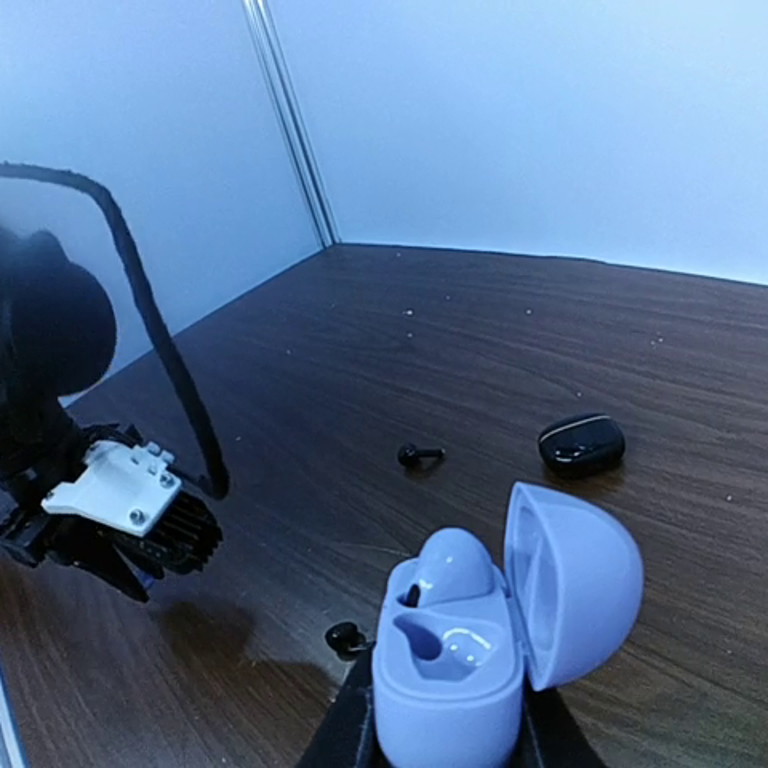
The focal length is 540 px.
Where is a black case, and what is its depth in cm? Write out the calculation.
Position in the image: (583, 444)
Endpoints: (541, 456), (623, 436)
Size in pixels = √((623 - 541)² + (456 - 436)²) = 84 px
Actual size ≈ 5.4 cm
Depth = focal length × actual size / size in pixels = 540 × 5.4 / 84 = 34.7 cm
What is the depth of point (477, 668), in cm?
6.6
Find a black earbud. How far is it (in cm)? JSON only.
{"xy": [420, 456], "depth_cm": 37.9}
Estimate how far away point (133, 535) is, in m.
0.222
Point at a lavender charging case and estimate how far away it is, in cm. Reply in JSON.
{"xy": [445, 688], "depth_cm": 5.9}
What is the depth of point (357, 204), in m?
0.878
